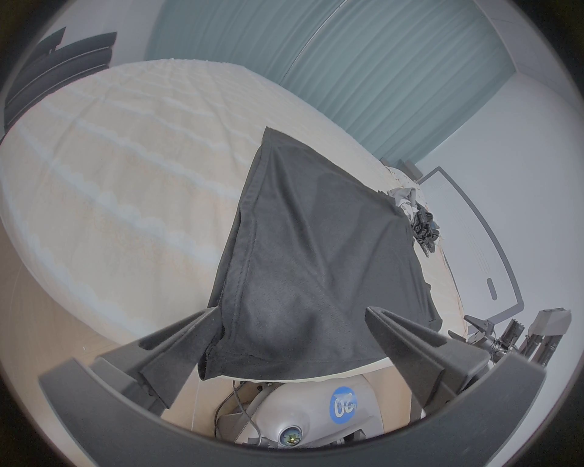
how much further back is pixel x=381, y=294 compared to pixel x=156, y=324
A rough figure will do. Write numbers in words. one hundred fifty millimetres
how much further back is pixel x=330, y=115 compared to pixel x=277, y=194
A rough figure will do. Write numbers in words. one thousand one hundred three millimetres
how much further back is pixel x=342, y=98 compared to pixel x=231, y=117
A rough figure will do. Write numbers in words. nine hundred five millimetres
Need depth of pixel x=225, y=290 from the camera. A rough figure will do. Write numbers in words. one hundred fourteen millimetres
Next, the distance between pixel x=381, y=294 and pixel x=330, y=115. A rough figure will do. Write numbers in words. one thousand six hundred seventy-five millimetres
